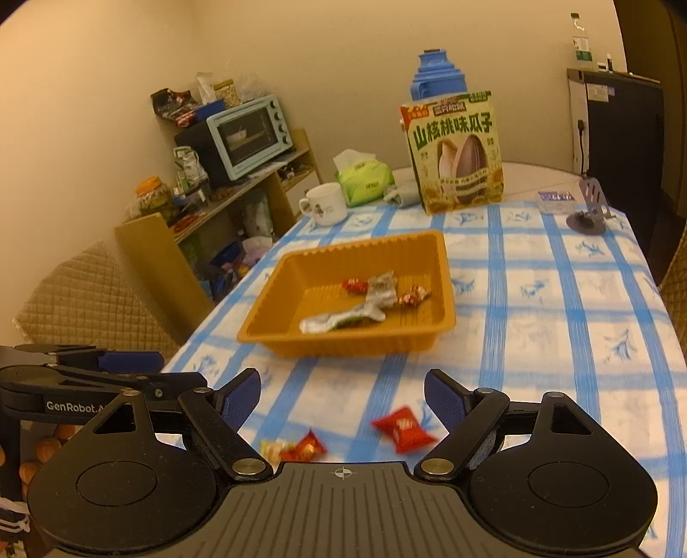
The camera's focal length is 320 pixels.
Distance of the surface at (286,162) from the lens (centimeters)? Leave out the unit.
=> 132.1
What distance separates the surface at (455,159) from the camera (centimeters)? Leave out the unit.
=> 58.3
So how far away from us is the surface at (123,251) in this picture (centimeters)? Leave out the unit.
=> 106.8
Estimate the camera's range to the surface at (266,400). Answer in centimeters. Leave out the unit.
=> 39.6
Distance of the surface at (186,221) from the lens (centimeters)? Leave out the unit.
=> 99.0
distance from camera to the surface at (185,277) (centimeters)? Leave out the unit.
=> 99.8
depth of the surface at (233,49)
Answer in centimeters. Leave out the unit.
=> 119.9
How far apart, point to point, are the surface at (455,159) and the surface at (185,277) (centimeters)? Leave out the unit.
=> 89.5
